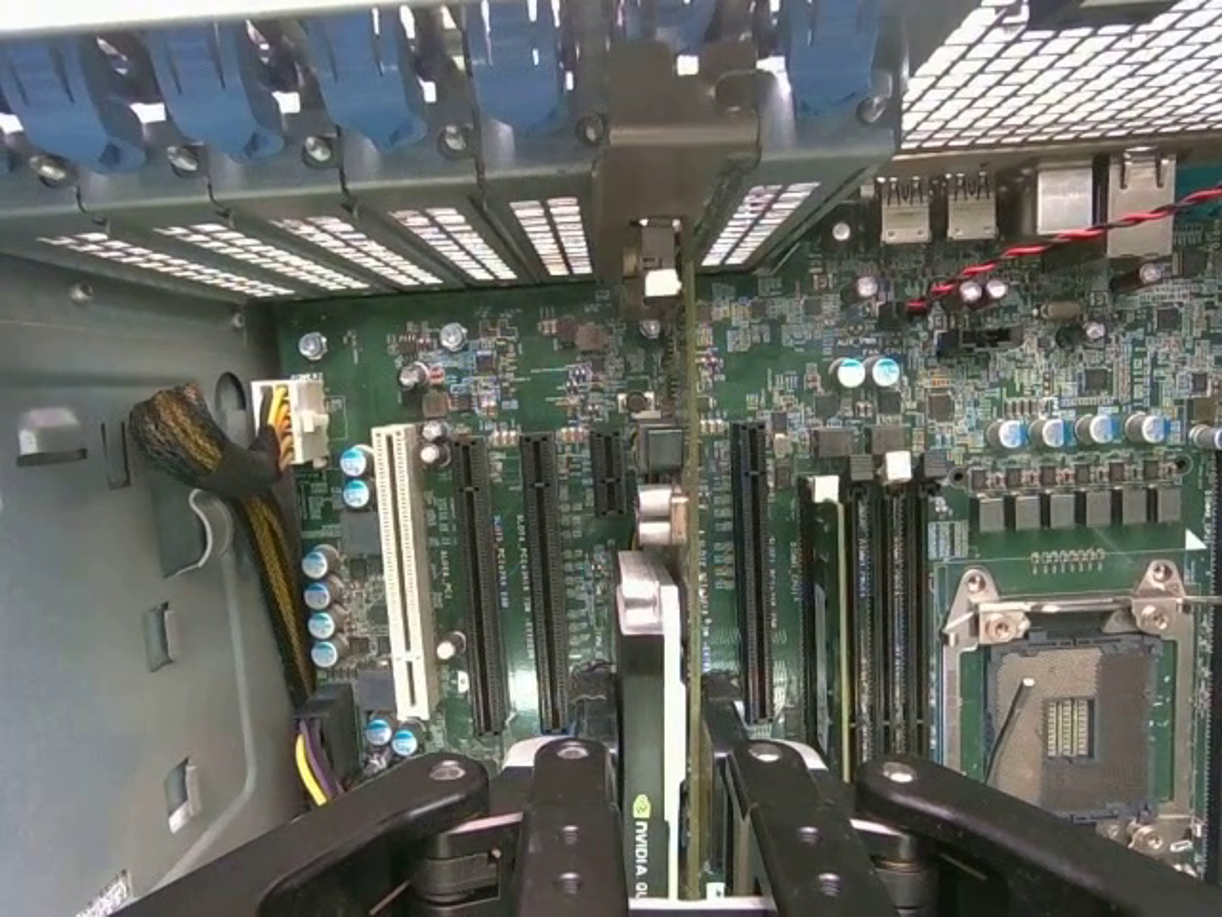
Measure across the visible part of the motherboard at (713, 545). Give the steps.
Real size ~ 27.2 cm
Edge pixels: (304, 545), (1207, 545)
Size in the image = 1207 - 304 = 903 px
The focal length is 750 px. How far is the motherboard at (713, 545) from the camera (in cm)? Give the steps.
Depth = focal length * real size / size in the image = 750 * 27.2 / 903 = 22.6 cm
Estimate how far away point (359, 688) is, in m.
0.229
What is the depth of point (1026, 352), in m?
0.218
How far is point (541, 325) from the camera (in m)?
0.220
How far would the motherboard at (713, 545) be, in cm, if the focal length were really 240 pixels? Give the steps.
Depth = focal length * real size / size in the image = 240 * 27.2 / 903 = 7.2 cm
